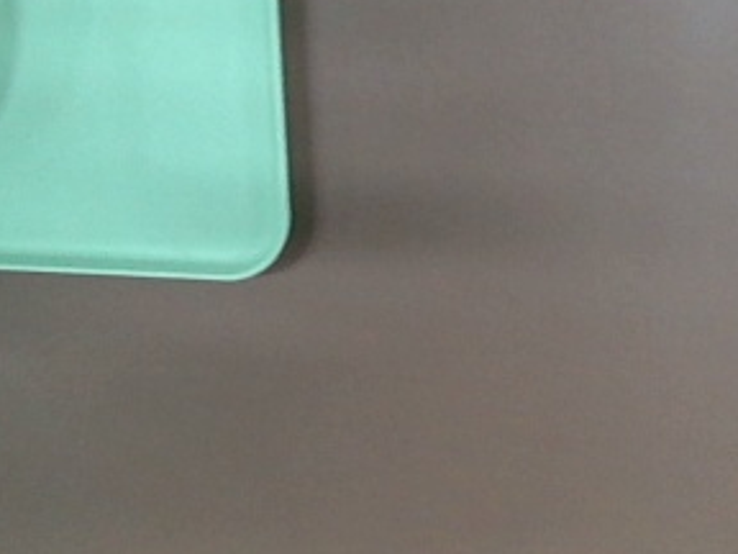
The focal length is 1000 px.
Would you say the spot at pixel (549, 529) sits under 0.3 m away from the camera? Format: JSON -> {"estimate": false}
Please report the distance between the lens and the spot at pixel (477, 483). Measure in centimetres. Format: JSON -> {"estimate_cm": 53.7}
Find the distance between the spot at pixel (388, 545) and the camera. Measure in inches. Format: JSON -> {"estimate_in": 22.2}
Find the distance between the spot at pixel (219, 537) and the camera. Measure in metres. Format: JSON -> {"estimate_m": 0.589}
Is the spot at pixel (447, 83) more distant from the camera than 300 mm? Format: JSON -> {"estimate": true}
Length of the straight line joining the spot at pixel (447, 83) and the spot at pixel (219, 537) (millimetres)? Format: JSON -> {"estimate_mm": 291}
